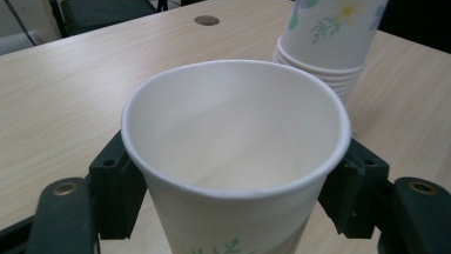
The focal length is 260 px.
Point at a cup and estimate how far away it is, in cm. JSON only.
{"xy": [235, 133], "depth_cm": 10.4}
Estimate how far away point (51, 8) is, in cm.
94.9
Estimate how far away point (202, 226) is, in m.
0.06
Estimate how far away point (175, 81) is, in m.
0.09
